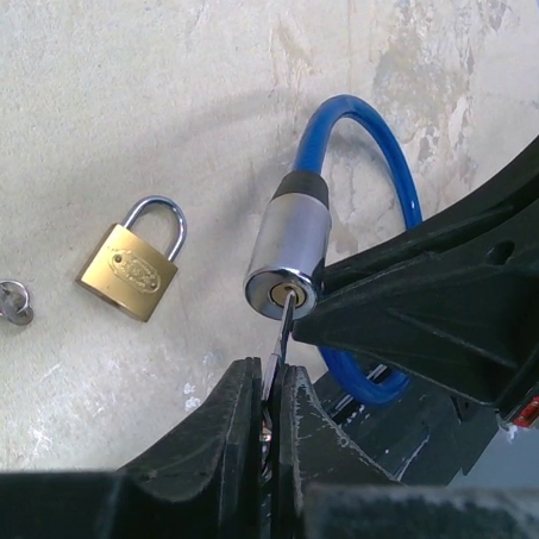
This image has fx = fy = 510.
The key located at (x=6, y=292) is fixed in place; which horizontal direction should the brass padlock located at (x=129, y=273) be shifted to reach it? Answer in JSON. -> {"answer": "left"}
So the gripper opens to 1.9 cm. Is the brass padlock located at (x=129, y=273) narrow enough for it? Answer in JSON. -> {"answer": false}
